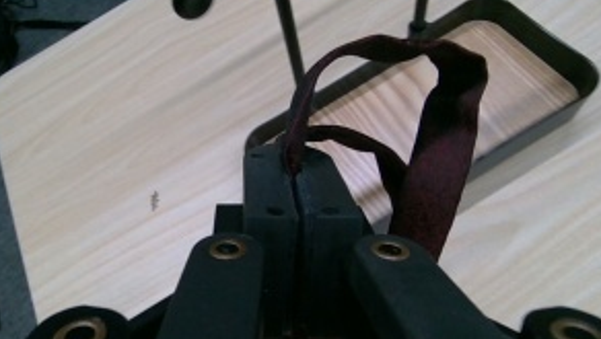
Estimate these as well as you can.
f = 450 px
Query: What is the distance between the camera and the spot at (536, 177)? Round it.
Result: Approx. 0.28 metres.
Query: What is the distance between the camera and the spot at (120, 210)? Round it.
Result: Approx. 0.32 metres.
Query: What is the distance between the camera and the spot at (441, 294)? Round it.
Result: Approx. 0.07 metres.
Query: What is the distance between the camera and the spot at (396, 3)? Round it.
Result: Approx. 0.36 metres.
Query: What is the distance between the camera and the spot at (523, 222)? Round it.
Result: Approx. 0.27 metres.
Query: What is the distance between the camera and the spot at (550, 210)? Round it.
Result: Approx. 0.27 metres.
